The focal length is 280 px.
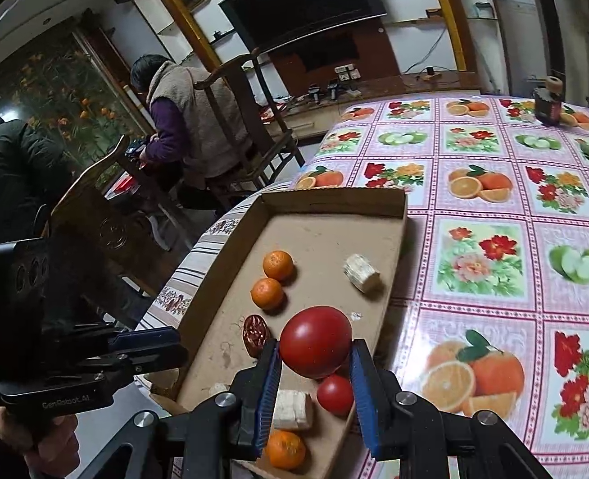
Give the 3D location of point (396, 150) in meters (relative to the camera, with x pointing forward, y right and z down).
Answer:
(0.417, 0.163, -0.150)

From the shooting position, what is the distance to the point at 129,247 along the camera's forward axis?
72.8 cm

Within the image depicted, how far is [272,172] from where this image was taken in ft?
4.72

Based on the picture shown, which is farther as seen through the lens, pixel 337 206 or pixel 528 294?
pixel 337 206

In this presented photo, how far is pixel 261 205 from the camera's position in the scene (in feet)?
1.30

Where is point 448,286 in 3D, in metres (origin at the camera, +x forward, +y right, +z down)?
(0.232, 0.146, 0.041)

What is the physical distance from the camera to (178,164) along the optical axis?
1.52m

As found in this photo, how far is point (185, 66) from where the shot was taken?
7.890 feet

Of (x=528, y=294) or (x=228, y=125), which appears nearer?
(x=528, y=294)

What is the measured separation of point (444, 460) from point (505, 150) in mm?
438

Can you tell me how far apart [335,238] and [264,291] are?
108 mm

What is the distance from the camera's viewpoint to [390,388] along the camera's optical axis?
3.17 inches

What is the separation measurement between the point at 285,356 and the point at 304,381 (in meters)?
0.14

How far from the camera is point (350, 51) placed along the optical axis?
1.96 metres

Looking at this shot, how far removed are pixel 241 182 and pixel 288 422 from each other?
130.7cm

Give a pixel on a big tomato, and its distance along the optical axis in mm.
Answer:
(315, 341), 103 mm

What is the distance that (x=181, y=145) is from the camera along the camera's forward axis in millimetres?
1148

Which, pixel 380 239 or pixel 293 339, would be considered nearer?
pixel 293 339
